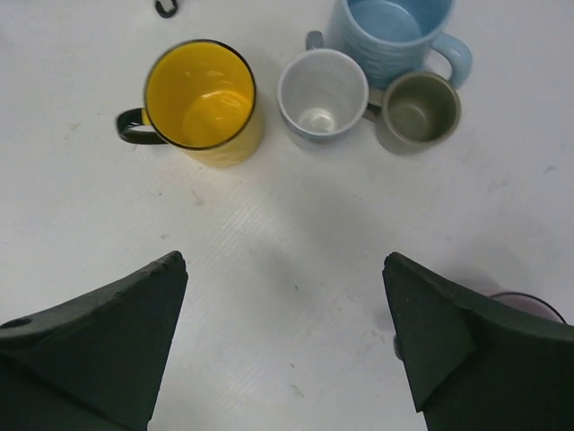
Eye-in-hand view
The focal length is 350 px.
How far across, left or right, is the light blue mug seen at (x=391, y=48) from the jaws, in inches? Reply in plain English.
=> In the left-right direction, the light blue mug seen at (x=391, y=48) is displaced from the claw by 3.2 inches right.
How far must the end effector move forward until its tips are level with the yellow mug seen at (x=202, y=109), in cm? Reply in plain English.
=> Along where the gripper points, the separation between its tips and the yellow mug seen at (x=202, y=109) is 22.1 centimeters.
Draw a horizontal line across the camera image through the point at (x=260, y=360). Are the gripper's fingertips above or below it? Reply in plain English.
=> The gripper's fingertips appear above the point at (x=260, y=360) in the camera image.
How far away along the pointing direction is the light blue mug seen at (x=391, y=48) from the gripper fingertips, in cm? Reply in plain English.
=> Depth-wise, along the approach, the light blue mug seen at (x=391, y=48) lies in front of the fingers by 19.4 centimeters.
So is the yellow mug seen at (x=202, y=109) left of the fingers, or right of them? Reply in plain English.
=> Measured against the claw, the yellow mug seen at (x=202, y=109) lies left.
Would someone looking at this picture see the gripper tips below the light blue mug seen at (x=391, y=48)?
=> Yes.
